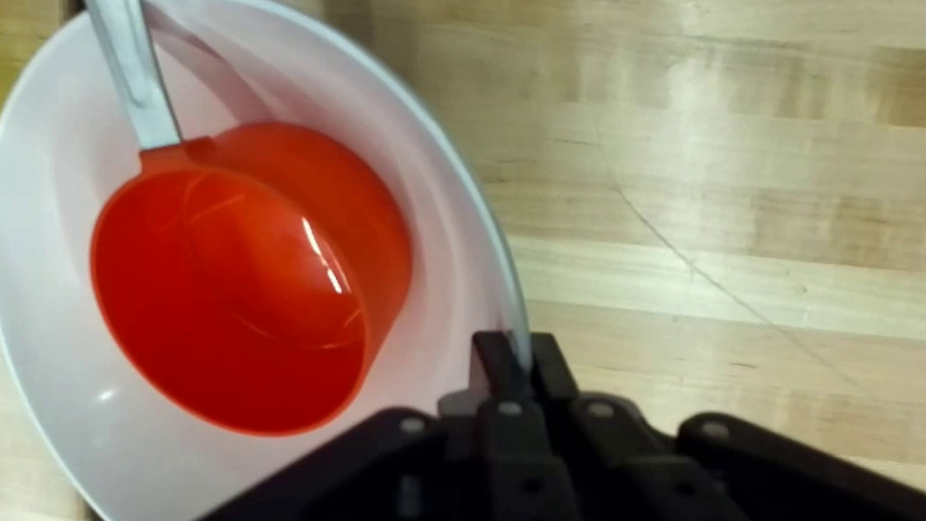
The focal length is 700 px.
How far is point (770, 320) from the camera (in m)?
0.280
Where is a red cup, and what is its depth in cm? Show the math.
Position in the image: (251, 245)
Edge pixels: (177, 403), (317, 132)
Apparent size = sqrt((317 - 177)^2 + (403 - 132)^2) = 305 px
Actual size ≈ 9.8 cm
Distance = focal length * actual size / apparent size = 700 * 9.8 / 305 = 22.5 cm
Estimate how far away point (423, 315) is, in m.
0.218
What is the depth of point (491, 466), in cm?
10.3
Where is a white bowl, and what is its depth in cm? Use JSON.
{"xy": [158, 466], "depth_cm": 24.8}
